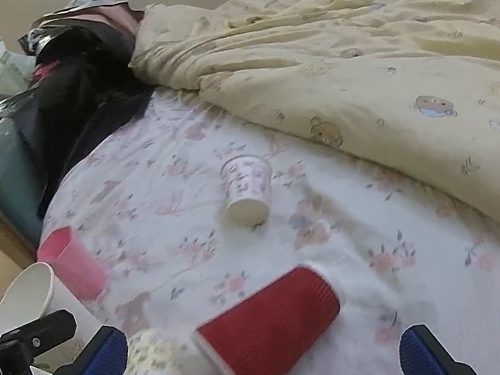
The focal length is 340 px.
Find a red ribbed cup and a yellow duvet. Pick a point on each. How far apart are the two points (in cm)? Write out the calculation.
Red ribbed cup: at (272, 336), depth ≈ 26.2 cm
Yellow duvet: at (470, 87), depth ≈ 37.1 cm
Offset across the image ≈ 39.5 cm
Depth offset = 37.1 − 26.2 = 10.9 cm
Total distance = √(offset across the image² + depth offset²) = √(39.5² + 10.9²) = 41.0 cm
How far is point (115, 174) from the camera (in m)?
0.610
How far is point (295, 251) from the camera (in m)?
0.393
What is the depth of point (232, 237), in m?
0.435
